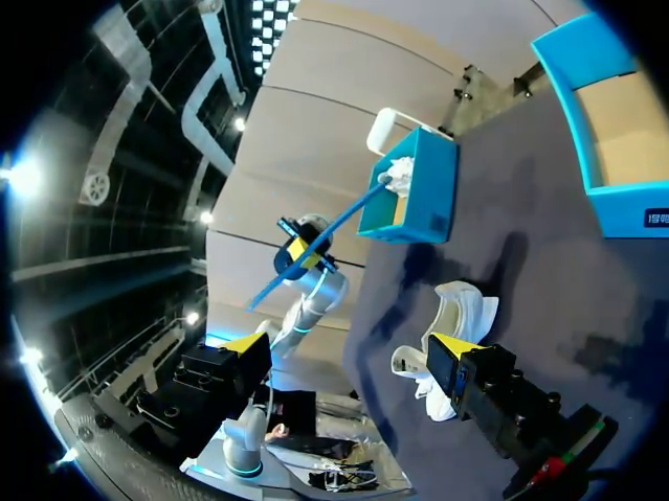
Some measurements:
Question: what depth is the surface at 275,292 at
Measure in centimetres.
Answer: It's roughly 196.9 cm from the lens.

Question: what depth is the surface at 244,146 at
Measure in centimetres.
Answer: It's roughly 175.8 cm from the lens.

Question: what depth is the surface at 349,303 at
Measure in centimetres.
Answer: It's roughly 198.8 cm from the lens.

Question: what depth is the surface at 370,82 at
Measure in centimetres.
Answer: It's roughly 159.3 cm from the lens.

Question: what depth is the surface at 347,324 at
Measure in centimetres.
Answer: It's roughly 212.1 cm from the lens.

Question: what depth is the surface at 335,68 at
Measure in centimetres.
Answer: It's roughly 151.2 cm from the lens.

